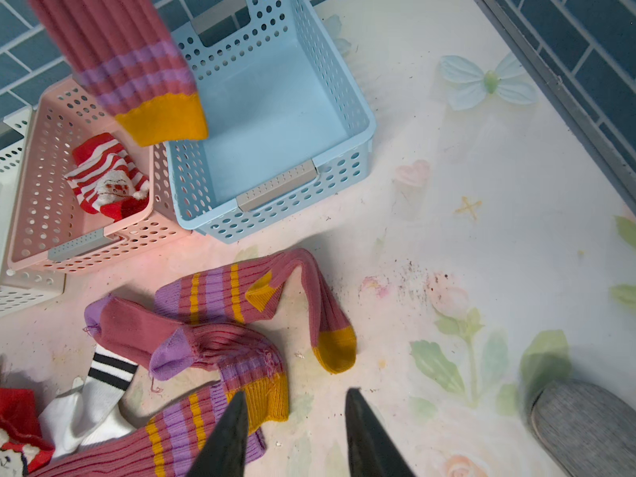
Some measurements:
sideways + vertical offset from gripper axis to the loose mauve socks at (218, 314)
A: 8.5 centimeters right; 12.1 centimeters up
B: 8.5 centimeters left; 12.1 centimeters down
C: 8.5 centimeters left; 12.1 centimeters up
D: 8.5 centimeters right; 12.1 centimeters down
B
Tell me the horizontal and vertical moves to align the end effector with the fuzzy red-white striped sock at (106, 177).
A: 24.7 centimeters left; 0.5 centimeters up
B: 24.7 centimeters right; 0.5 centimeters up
A
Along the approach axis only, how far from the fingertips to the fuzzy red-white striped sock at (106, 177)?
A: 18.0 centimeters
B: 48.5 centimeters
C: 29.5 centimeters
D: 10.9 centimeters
C
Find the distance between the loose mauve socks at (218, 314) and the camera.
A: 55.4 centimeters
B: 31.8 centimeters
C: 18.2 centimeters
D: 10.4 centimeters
B
